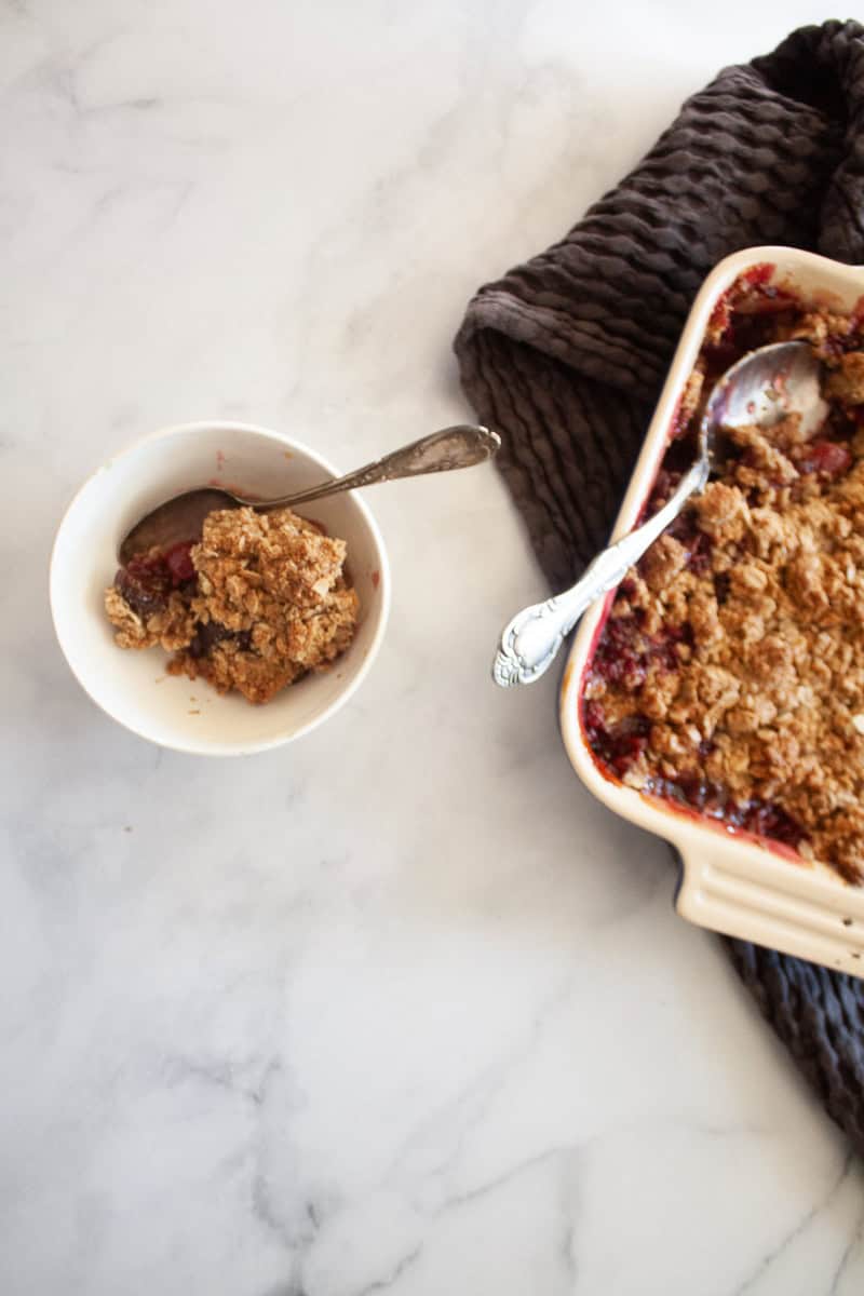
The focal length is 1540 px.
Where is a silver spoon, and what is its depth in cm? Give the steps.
Pixel: (380, 471)
Edge pixels: (123, 540), (499, 436)
Apparent size = √((499 − 123)² + (540 − 436)²) = 390 px
Physical size ≈ 15.2 cm
Depth = focal length × physical size ÷ apparent size = 1540 × 15.2 ÷ 390 = 60.0 cm
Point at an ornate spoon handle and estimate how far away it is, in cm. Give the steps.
Pixel: (409, 462)
Edge pixels: (267, 504), (498, 434)
Apparent size = √((498 − 267)² + (504 − 434)²) = 241 px
Physical size ≈ 9.3 cm
Depth = focal length × physical size ÷ apparent size = 1540 × 9.3 ÷ 241 = 59.4 cm
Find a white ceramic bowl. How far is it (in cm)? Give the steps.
Pixel: (144, 669)
Edge pixels: (193, 422), (214, 754)
Apparent size = √((214 − 193)² + (754 − 422)²) = 333 px
Physical size ≈ 13.2 cm
Depth = focal length × physical size ÷ apparent size = 1540 × 13.2 ÷ 333 = 61.0 cm
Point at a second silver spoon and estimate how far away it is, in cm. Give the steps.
Pixel: (726, 407)
Edge pixels: (495, 682), (809, 348)
Apparent size = √((809 − 495)² + (682 − 348)²) = 458 px
Physical size ≈ 19.1 cm
Depth = focal length × physical size ÷ apparent size = 1540 × 19.1 ÷ 458 = 64.2 cm
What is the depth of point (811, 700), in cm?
65.1
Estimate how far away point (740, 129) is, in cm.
68.3
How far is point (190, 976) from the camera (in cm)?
65.6
